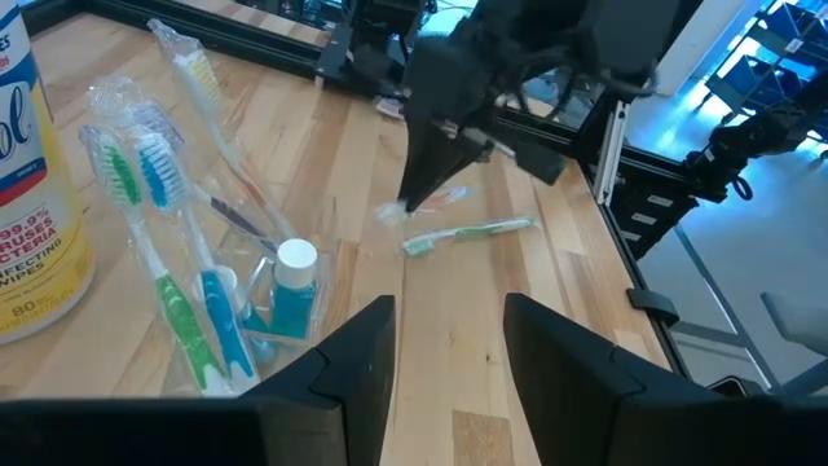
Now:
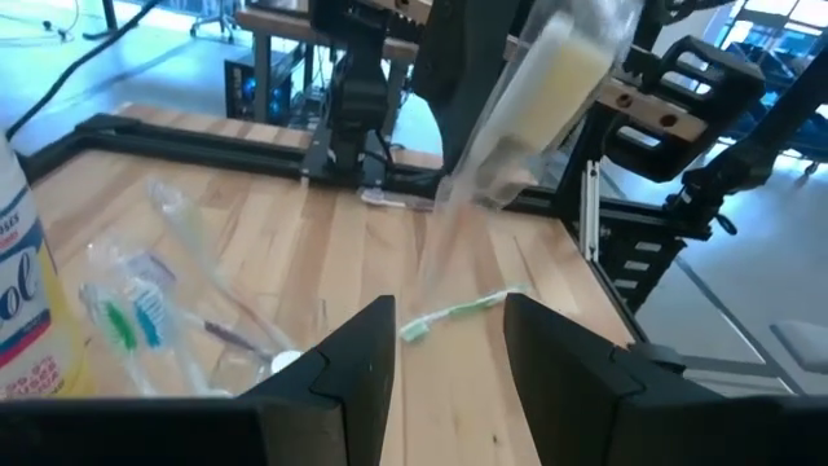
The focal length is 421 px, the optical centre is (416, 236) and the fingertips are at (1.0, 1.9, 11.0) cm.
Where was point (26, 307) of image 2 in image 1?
[19, 150]
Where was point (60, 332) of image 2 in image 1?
[55, 188]
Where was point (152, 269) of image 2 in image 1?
[160, 123]
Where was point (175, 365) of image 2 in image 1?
[181, 229]
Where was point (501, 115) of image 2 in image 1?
out of view
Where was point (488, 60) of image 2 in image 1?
out of view
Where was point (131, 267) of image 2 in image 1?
[138, 116]
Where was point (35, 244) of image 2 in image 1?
[28, 80]
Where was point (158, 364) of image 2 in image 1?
[164, 224]
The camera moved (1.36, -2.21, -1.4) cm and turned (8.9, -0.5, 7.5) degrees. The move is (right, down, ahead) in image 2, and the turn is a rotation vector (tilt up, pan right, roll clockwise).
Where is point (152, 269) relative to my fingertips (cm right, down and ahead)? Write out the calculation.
Same point in image 1: (160, 123)
Lens distortion: small
Without the rotation = (160, 123) rotated by (-8.9, 0.5, -7.5) degrees = (163, 224)
Disparity in y = 224 - 269 = -45 px
Pixels from centre = 224 - 236 = -12 px
Depth = (focal length × move down - pixels from centre × move ahead) / disparity = (421 × (-2.21) - (-12) × (-1.4)) / (-45) = (-930.41 - 16.8) / (-45) = -947.21 / (-45) = 21.0 cm
Right of the camera ≈ -13.4 cm
Down from the camera ≈ 1.7 cm
Offset = (right, down, depth) - fingertips = (-13.4, 1.7, 21.0) - (1.0, 1.9, 11.0) = (-14.4, -0.2, 10.0) cm
Between the fingers? no
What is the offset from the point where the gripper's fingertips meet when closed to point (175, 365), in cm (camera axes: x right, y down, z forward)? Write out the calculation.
Same point in image 1: (181, 229)
Lens distortion: small
Without the rotation = (181, 229) rotated by (-8.9, 0.5, -7.5) degrees = (188, 325)
Disparity in y = 325 - 365 = -40 px
Pixels from centre = 325 - 236 = 89 px
Depth = (focal length × move down - pixels from centre × move ahead) / disparity = (421 × (-2.21) - 89 × (-1.4)) / (-40) = (-930.41 - (-124.6)) / (-40) = -805.81 / (-40) = 20.1 cm
Right of the camera ≈ -11.7 cm
Down from the camera ≈ 6.2 cm
Offset = (right, down, depth) - fingertips = (-11.7, 6.2, 20.1) - (1.0, 1.9, 11.0) = (-12.7, 4.3, 9.1) cm
Between the fingers? no
